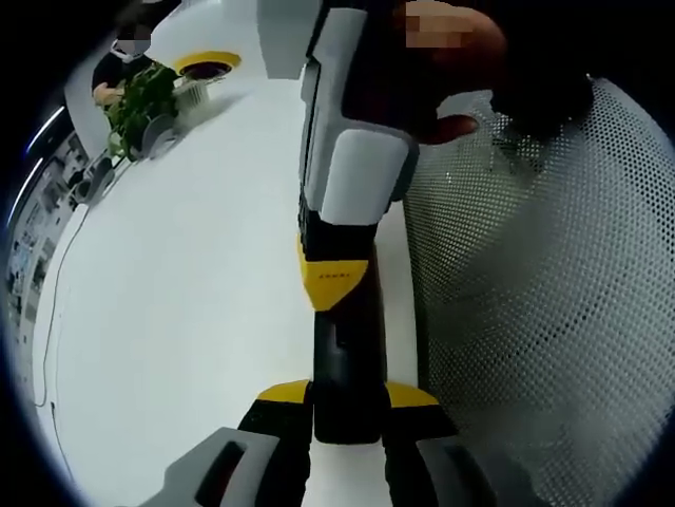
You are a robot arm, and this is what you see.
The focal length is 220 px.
**Question:** The spot at (x=293, y=371): more than 0.27 m from the lens or not? Return a boolean.
**Answer:** false

**Question:** How far does the camera sit from the spot at (x=230, y=201)? (Unit: meters)
**Answer:** 0.202 m

**Question:** Which object lies further away from the lens, the spot at (x=334, y=152) or the spot at (x=379, y=292)?
**Answer:** the spot at (x=379, y=292)

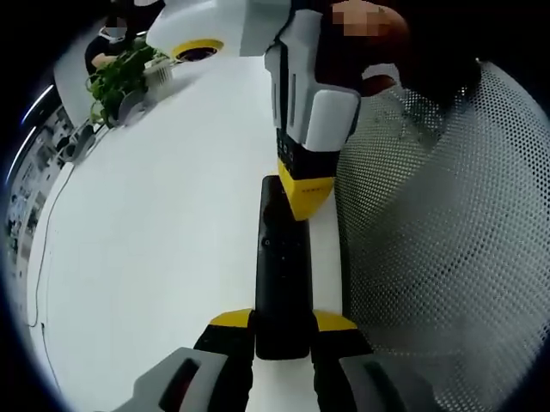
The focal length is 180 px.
**Question:** The spot at (x=136, y=214): more than 0.39 m from the lens or not? Return a boolean.
**Answer:** false

**Question:** How far does the camera sit from the spot at (x=336, y=217)? (Unit: meters)
**Answer:** 0.156 m

**Question:** Which object lies further away from the lens, the spot at (x=340, y=327) or the spot at (x=185, y=182)?
**Answer:** the spot at (x=185, y=182)

